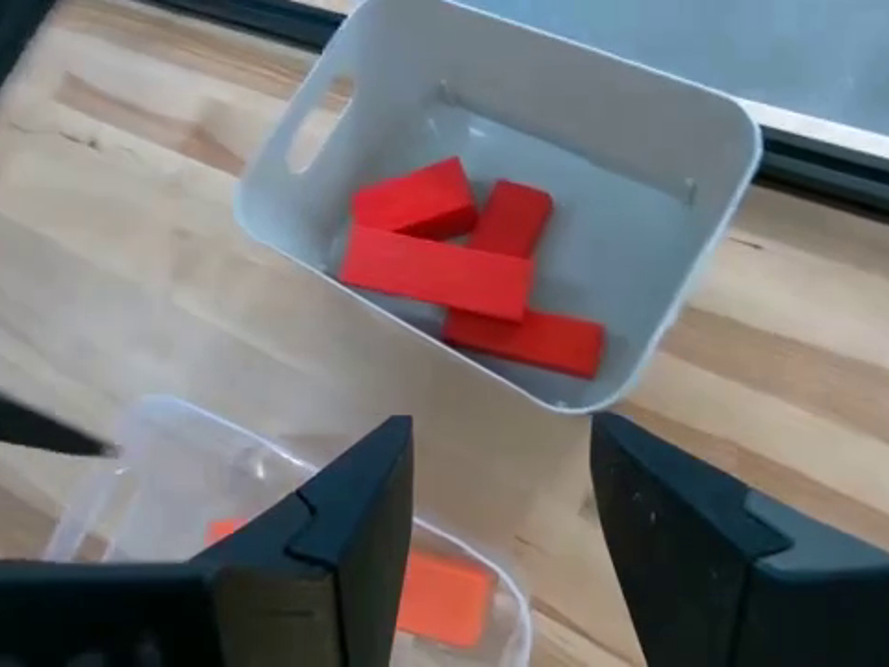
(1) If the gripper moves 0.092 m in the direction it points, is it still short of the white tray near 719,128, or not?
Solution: Yes
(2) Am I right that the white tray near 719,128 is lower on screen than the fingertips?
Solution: No
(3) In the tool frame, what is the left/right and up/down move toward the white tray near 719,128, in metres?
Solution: 0.101 to the right / 0.049 up
